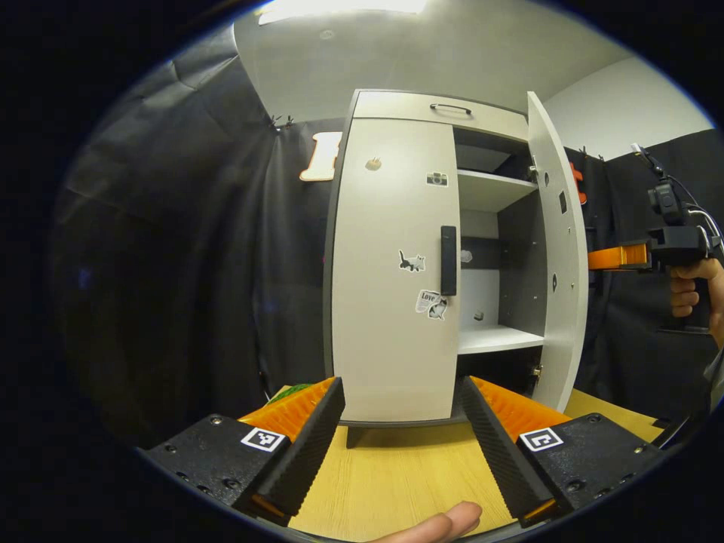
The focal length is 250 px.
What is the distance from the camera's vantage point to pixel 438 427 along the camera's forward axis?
511 millimetres

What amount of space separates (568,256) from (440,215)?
0.275 meters

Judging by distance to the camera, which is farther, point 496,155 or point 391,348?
point 496,155

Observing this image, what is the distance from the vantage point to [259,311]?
0.936 m

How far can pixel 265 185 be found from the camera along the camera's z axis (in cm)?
95.7

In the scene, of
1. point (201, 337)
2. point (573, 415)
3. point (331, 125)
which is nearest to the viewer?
point (573, 415)

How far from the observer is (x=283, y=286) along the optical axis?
3.055 ft

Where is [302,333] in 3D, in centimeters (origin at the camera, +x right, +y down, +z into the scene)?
(-24.8, 27.9, 92.2)

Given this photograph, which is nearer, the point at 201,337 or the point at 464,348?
the point at 464,348

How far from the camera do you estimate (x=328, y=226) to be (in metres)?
0.459

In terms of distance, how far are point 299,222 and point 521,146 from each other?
2.749 feet

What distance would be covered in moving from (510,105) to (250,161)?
38.33 inches

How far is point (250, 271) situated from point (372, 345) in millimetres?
698

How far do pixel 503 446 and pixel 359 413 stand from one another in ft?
1.573

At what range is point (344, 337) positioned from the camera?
0.449 metres

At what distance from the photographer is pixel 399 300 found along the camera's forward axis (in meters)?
0.445

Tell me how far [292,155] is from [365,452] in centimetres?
125.8

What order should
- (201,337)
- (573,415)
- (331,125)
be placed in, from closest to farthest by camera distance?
(573,415) → (201,337) → (331,125)

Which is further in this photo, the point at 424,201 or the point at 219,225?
the point at 219,225

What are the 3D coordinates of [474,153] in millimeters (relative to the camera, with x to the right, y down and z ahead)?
(323, -412, 590)

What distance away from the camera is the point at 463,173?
479 millimetres

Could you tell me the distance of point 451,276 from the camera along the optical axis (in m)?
0.406

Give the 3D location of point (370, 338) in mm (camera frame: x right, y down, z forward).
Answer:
(14, 145, 446)
